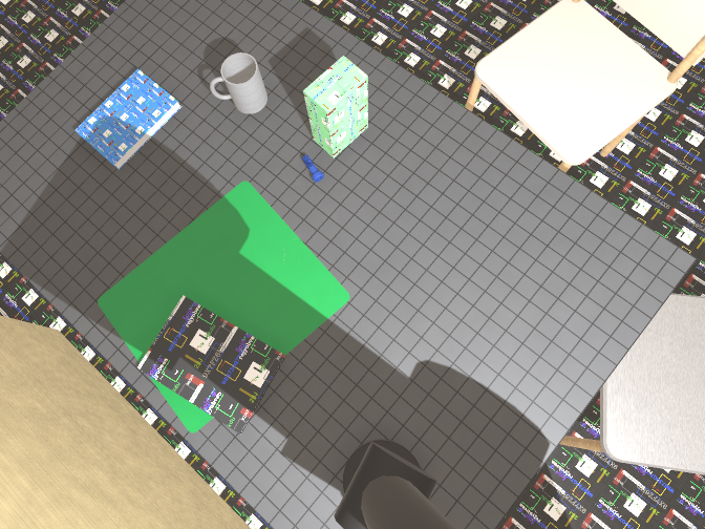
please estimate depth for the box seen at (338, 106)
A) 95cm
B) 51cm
A)
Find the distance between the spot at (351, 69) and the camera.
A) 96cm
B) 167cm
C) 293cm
A)
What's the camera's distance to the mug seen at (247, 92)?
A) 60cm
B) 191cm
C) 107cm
C)
